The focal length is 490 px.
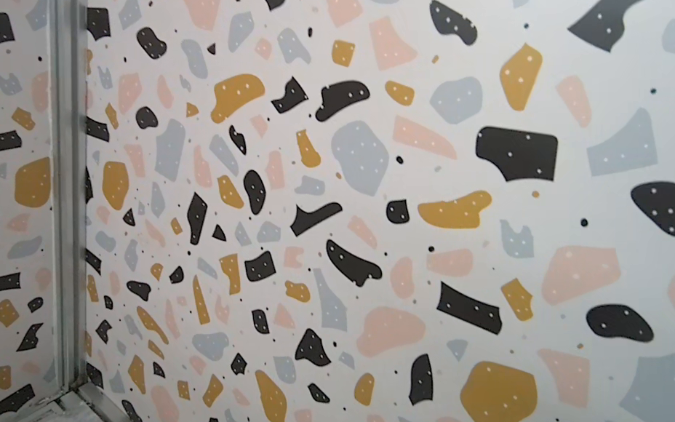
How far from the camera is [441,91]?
38.6 cm

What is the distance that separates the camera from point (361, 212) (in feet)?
1.45

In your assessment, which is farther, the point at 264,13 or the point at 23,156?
the point at 23,156

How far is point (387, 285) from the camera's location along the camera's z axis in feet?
1.46

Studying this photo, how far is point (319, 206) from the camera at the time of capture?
463 mm

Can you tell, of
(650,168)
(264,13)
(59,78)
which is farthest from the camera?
(59,78)

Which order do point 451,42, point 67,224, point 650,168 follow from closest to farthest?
1. point 650,168
2. point 451,42
3. point 67,224

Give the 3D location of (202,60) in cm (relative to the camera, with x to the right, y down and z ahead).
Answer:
(-14.2, -14.7, 49.9)

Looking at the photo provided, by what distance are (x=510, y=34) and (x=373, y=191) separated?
6.11 inches

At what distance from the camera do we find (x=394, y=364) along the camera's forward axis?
1.493ft

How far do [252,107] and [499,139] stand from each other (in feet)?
0.78

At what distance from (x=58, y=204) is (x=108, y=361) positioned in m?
0.23

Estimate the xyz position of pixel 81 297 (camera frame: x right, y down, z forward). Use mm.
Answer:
(-387, 121, 709)

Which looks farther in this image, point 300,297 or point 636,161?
point 300,297

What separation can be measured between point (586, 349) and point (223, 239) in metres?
0.36

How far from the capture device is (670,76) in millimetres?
314

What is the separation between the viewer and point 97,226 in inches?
25.90

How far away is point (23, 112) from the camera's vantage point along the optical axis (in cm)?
58.0

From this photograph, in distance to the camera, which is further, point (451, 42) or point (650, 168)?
point (451, 42)

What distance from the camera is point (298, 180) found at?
46.9cm

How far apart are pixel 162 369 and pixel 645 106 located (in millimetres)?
600

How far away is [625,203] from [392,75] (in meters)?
0.19

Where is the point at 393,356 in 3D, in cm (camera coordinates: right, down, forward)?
(4.9, 12.4, 45.4)
